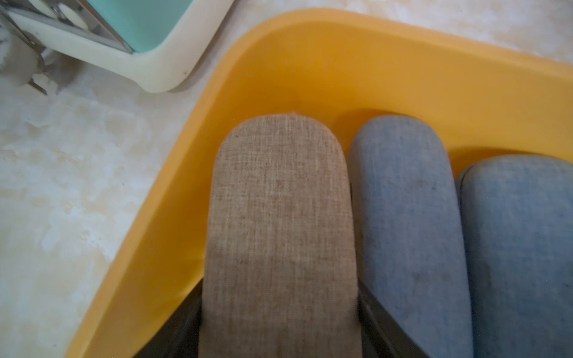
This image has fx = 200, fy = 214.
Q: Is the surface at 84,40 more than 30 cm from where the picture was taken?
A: No
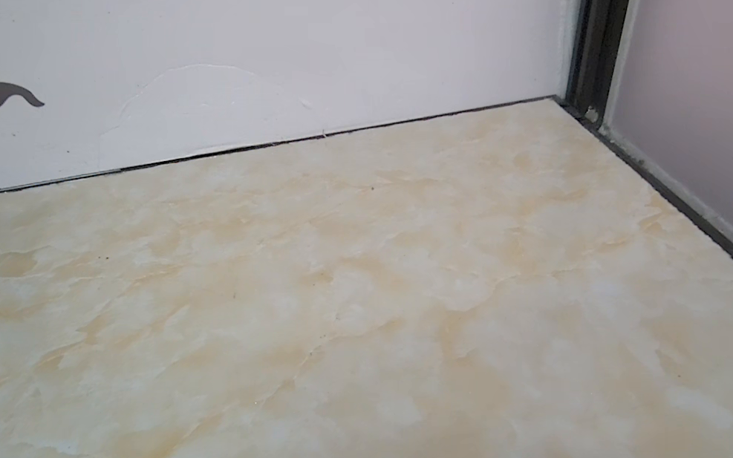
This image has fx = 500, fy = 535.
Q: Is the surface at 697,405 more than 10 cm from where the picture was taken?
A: Yes
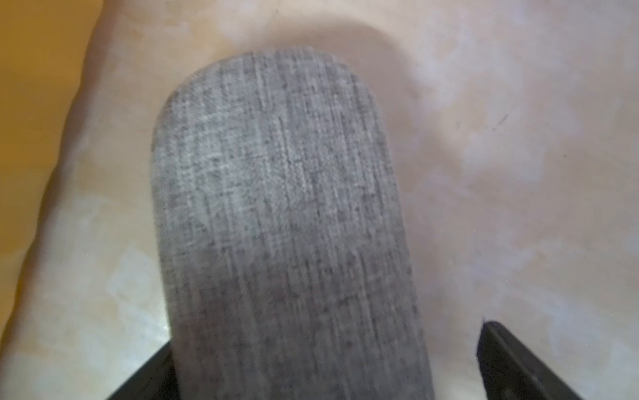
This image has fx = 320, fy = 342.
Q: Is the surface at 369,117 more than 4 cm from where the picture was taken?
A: Yes
